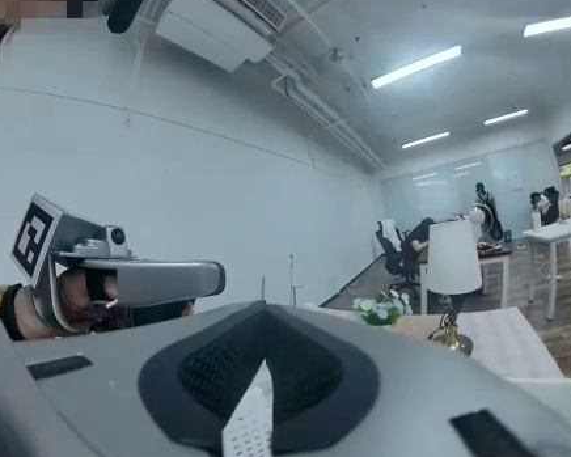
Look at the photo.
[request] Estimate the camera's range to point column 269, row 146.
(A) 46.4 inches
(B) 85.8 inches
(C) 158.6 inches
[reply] (B) 85.8 inches
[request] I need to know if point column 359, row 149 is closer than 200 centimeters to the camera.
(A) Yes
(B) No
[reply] (B) No
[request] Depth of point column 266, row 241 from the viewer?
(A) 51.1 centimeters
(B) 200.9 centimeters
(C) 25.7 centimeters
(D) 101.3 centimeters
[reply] (B) 200.9 centimeters
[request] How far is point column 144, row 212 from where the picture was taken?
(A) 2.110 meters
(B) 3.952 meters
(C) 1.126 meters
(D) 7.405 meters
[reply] (C) 1.126 meters
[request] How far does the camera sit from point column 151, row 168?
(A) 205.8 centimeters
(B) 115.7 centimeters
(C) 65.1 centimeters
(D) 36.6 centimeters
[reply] (B) 115.7 centimeters
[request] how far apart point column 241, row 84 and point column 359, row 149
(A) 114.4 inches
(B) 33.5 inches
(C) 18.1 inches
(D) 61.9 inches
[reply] (A) 114.4 inches
